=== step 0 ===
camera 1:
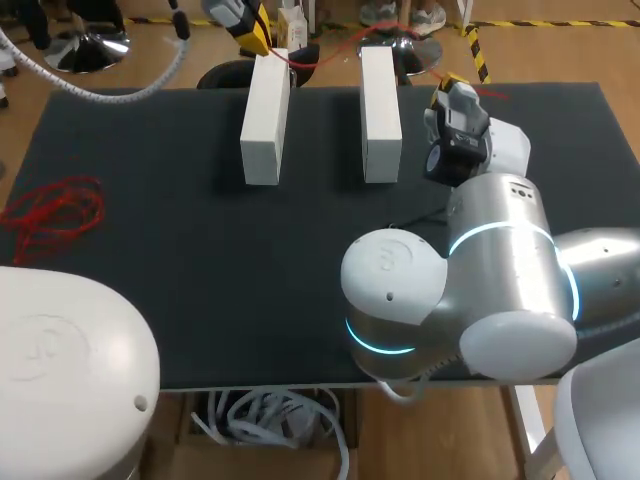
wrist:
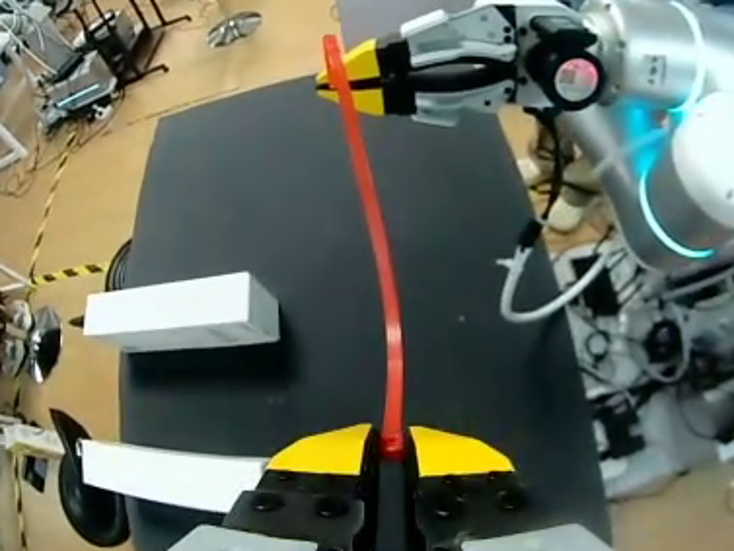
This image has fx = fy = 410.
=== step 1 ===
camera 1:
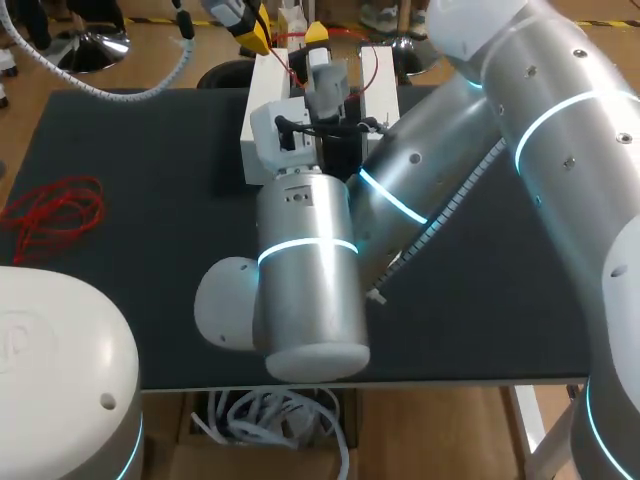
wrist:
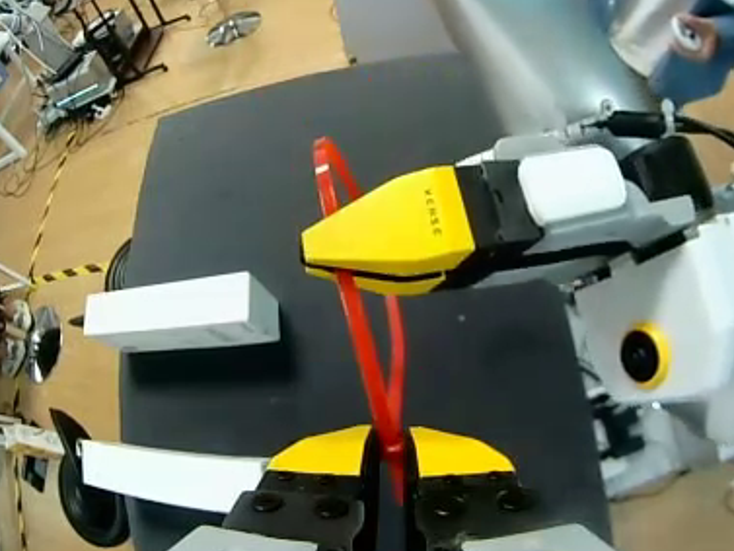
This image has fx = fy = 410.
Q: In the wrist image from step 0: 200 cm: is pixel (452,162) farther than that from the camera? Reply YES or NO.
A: NO
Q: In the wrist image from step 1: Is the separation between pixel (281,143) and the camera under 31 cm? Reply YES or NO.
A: NO
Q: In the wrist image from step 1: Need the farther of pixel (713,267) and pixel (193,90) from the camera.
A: Pixel (193,90), I'd say.
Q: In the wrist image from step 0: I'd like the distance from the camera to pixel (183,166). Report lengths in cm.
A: I'd say 72.4 cm.
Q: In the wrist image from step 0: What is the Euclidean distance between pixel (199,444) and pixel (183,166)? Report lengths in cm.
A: Approximately 50.5 cm.
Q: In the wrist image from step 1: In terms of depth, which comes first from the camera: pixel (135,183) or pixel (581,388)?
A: Pixel (581,388) is the nearer one.
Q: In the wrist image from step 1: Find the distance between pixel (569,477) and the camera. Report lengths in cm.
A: About 43.9 cm.
